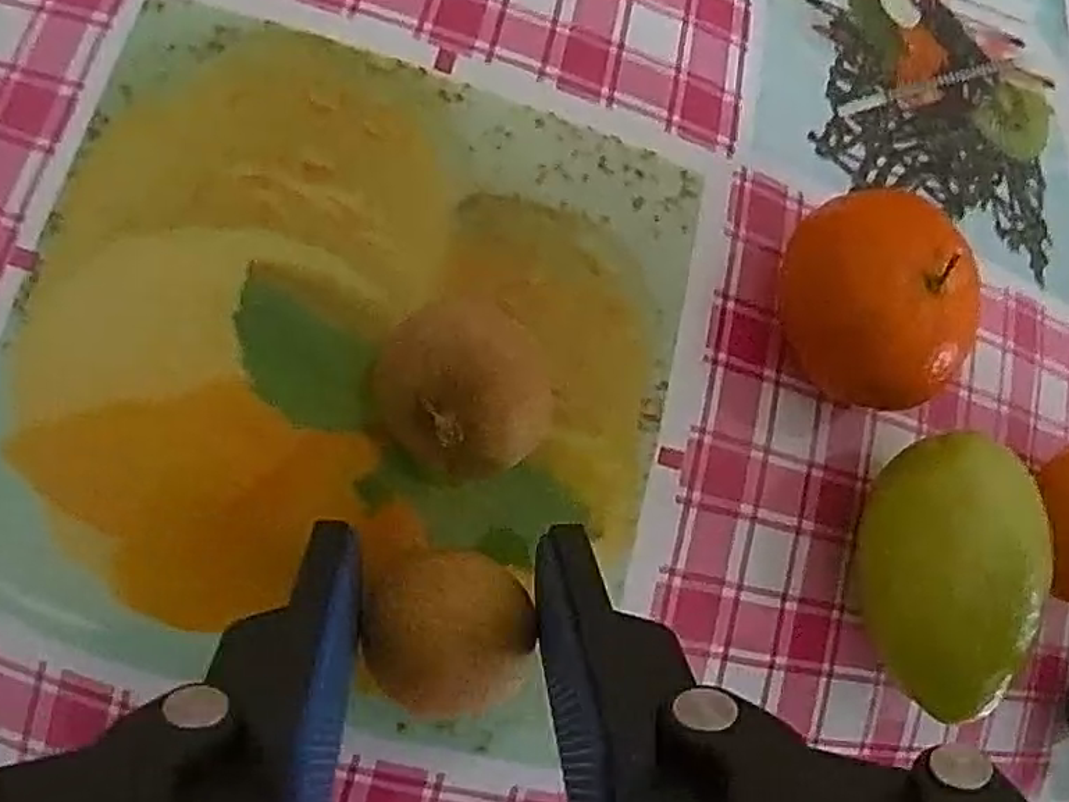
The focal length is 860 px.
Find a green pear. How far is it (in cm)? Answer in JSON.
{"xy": [952, 531], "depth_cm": 11.8}
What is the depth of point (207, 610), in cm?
12.3
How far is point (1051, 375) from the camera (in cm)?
16.6
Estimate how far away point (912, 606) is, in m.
0.12
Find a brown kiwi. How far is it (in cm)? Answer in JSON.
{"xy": [459, 381], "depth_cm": 11.7}
